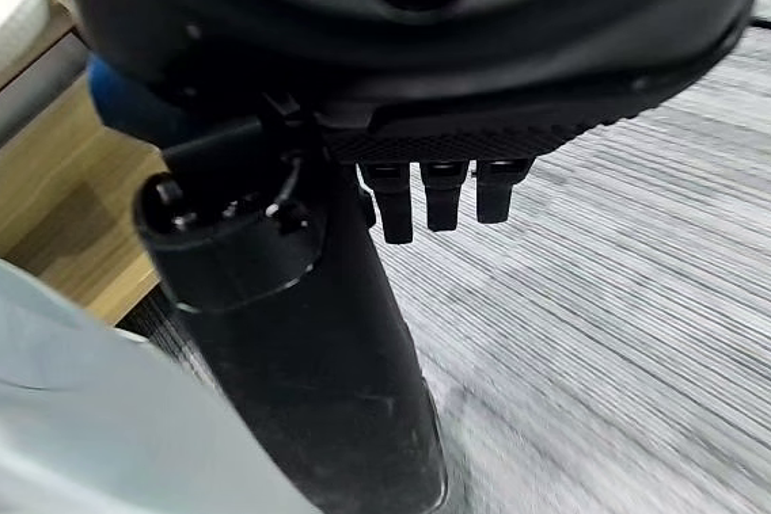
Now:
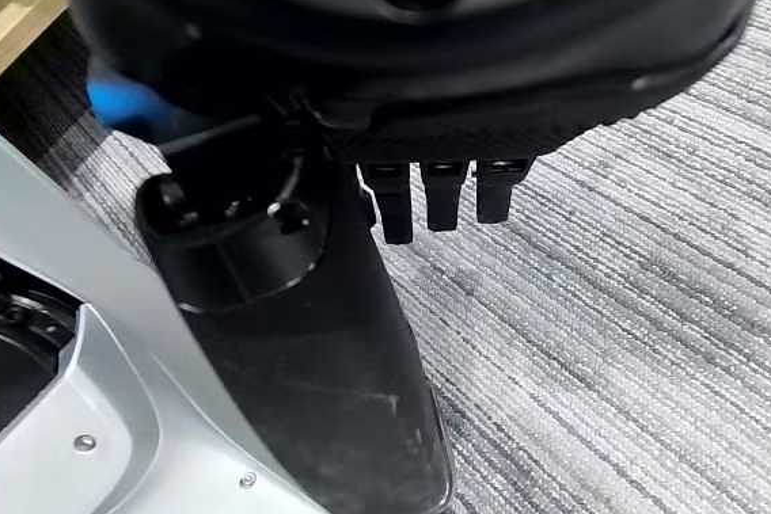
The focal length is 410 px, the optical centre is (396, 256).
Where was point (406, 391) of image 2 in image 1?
on the gripper
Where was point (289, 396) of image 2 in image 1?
on the gripper
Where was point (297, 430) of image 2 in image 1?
on the gripper
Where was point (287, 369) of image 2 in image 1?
on the gripper
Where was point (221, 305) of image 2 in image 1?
on the gripper
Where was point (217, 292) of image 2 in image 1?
on the gripper
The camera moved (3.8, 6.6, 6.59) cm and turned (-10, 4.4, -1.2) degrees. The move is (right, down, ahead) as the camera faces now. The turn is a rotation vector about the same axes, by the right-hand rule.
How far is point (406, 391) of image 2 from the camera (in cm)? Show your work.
Match in image 1: it moves with the camera, so can't triangulate
Estimated depth ≈ 9.1 cm
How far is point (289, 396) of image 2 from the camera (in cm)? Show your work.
Match in image 1: it moves with the camera, so can't triangulate
Estimated depth ≈ 8.1 cm
